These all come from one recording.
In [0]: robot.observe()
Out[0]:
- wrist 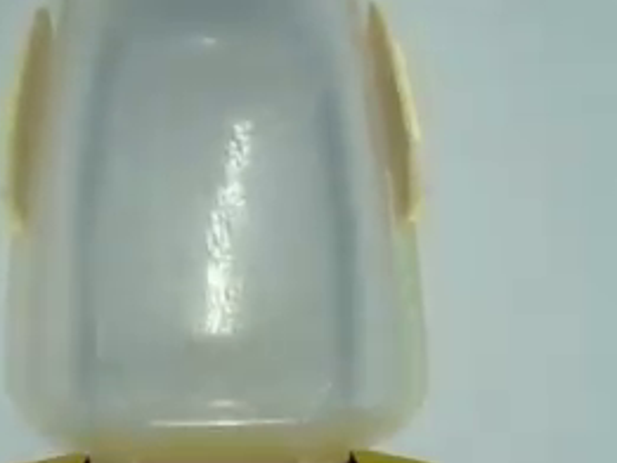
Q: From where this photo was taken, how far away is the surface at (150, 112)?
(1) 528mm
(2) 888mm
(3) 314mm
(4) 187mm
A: 4
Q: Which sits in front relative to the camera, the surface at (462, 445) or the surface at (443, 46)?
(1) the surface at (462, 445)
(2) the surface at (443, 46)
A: 1
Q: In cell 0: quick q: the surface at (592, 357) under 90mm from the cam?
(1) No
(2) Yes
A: 1
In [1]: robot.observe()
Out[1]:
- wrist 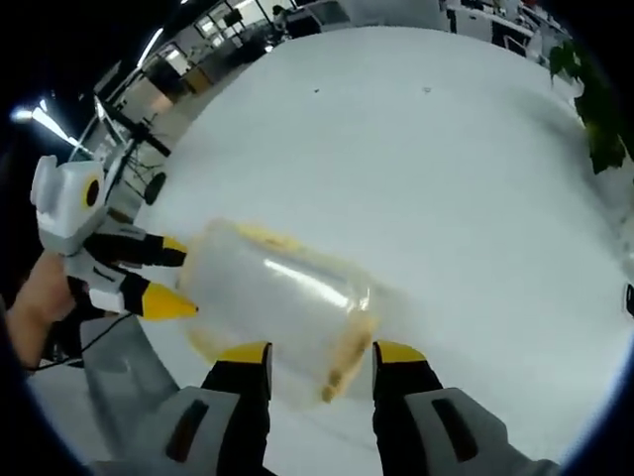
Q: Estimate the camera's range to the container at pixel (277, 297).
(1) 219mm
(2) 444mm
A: 1
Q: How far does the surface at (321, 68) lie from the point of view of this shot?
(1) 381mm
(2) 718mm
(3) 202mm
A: 1
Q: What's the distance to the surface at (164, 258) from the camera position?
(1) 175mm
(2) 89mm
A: 1
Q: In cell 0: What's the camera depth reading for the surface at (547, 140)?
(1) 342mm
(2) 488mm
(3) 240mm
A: 3
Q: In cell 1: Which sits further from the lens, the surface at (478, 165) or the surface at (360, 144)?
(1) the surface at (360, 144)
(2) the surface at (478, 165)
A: 1
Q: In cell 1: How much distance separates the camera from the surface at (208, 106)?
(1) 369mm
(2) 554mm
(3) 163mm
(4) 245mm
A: 2
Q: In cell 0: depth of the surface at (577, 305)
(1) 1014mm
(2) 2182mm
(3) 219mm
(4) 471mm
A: 3
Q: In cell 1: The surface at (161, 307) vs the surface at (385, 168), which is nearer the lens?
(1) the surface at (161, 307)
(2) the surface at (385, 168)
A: 1
